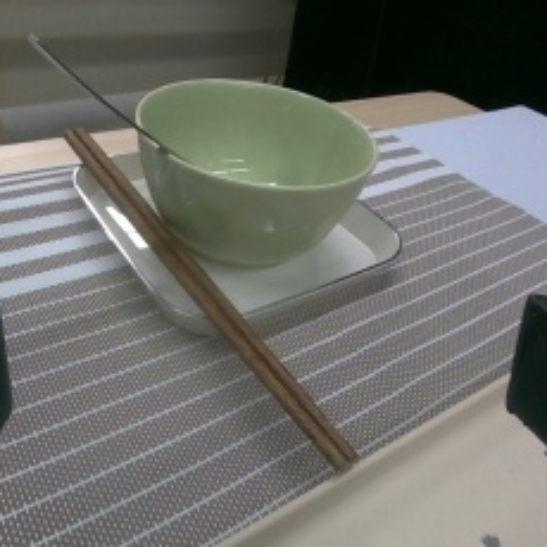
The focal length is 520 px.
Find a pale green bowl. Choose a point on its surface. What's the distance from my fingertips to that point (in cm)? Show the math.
Where the fingertips would meet: at (251, 314), depth ≈ 11.4 cm
Pale green bowl: at (253, 203), depth ≈ 21.8 cm
Forward = object depth - fingertip depth = 21.8 - 11.4 = 10.4 cm
Right of the fingertips ≈ 1.0 cm
Down from the fingertips ≈ -4.0 cm
Straight-line distance = √(forward² + right² + down²) = √(10.4² + 1.0² + (-4.0)²) = 11.2 cm
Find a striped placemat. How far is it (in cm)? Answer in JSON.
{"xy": [148, 453], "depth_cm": 18.9}
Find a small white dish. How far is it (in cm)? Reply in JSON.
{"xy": [360, 248], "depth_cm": 29.8}
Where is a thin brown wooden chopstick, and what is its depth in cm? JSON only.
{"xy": [167, 246], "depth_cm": 24.7}
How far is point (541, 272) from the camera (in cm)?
31.3
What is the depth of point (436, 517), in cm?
18.0
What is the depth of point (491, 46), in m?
1.137
